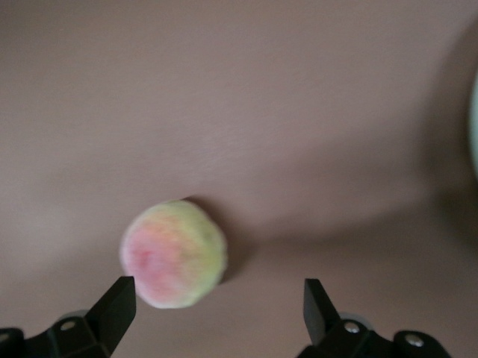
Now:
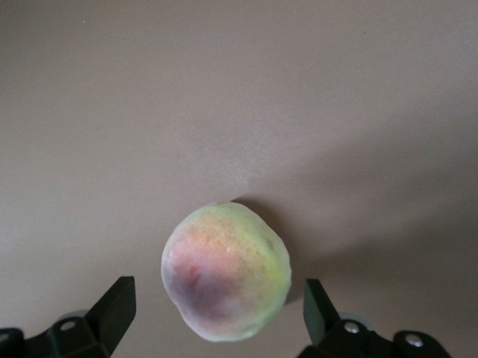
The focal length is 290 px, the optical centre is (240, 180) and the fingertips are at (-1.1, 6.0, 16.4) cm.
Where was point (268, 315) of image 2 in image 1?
[203, 290]
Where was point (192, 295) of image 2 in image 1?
[144, 273]
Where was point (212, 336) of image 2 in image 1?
[159, 304]
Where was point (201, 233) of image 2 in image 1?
[153, 226]
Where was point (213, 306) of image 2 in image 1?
[160, 282]
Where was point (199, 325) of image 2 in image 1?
[150, 295]
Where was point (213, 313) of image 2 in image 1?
[160, 287]
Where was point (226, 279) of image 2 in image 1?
[170, 262]
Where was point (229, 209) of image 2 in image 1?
[178, 207]
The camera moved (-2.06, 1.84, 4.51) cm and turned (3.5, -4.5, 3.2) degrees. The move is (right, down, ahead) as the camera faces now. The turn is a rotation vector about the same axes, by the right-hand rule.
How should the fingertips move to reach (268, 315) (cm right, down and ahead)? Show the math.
In image 1: (203, 290)
Lens distortion: small
With the camera's turn undone = (203, 290) rotated by (-3.5, 4.5, -3.2) degrees = (232, 311)
Disparity in x = 232 - 268 = -36 px
Pixels from centre = 232 - 240 = -8 px
Depth = (focal length × move right - pixels from centre × move ahead) / disparity = (290 × (-2.06) - (-8) × 4.51) / (-36) = (-597.4 - (-36.08)) / (-36) = -561.32 / (-36) = 15.6 cm
Right of the camera = (x - centre x) × depth / focal length = (268 - 240) × 15.6 / 290 = 1.5 cm
Down from the camera = (y - centre y) × depth / focal length = (315 - 180) × 15.6 / 290 = 7.3 cm
Offset = (right, down, depth) - fingertips = (1.5, 7.3, 15.6) - (-1.1, 6.0, 16.4) = (2.6, 1.3, -0.8) cm
Would the fingertips close on that exact spot? maybe
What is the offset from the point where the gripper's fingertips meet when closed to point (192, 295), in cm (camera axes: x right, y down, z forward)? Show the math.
In image 1: (144, 273)
Lens distortion: small
With the camera's turn undone = (144, 273) rotated by (-3.5, 4.5, -3.2) degrees = (173, 295)
Disparity in x = 173 - 192 = -19 px
Pixels from centre = 173 - 240 = -67 px
Depth = (focal length × move right - pixels from centre × move ahead) / disparity = (290 × (-2.06) - (-67) × 4.51) / (-19) = (-597.4 - (-302.17)) / (-19) = -295.23 / (-19) = 15.5 cm
Right of the camera = (x - centre x) × depth / focal length = (192 - 240) × 15.5 / 290 = -2.6 cm
Down from the camera = (y - centre y) × depth / focal length = (295 - 180) × 15.5 / 290 = 6.1 cm
Offset = (right, down, depth) - fingertips = (-2.6, 6.1, 15.5) - (-1.1, 6.0, 16.4) = (-1.5, 0.1, -0.9) cm
Would the fingertips close on that exact spot? yes
